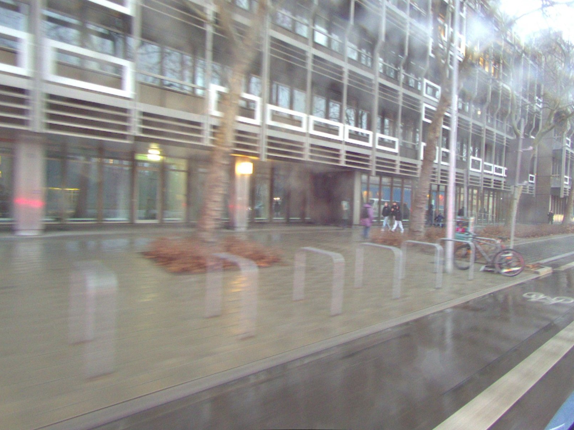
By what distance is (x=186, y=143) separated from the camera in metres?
13.8

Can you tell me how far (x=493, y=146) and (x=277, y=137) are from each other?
85.3 feet

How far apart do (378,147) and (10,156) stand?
57.7 ft

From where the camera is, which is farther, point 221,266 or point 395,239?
point 395,239

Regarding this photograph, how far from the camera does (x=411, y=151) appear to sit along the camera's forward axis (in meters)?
23.7

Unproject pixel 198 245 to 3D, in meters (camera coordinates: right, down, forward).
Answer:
(-1.99, 0.67, 8.21)

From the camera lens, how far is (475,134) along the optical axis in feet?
98.0

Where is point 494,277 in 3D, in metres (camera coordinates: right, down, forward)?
(4.93, 1.42, 8.26)

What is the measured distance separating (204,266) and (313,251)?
13.2 ft

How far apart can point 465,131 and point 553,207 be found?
1783 centimetres

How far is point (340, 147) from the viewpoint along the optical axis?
58.3ft

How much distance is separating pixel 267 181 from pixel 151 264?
43.6 feet

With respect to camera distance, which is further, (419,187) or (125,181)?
(125,181)

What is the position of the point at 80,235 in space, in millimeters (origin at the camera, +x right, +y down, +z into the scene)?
(-6610, 620, 11783)

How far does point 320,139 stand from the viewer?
662 inches

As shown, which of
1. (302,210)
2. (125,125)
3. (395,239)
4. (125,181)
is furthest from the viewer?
(302,210)

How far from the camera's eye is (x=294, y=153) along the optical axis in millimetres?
17142

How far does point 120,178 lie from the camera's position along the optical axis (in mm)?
15763

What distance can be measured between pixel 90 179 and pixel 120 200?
311cm

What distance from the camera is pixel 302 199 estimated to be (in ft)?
71.9

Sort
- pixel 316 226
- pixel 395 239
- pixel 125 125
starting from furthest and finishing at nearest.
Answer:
pixel 316 226, pixel 395 239, pixel 125 125

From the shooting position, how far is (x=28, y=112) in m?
10.5
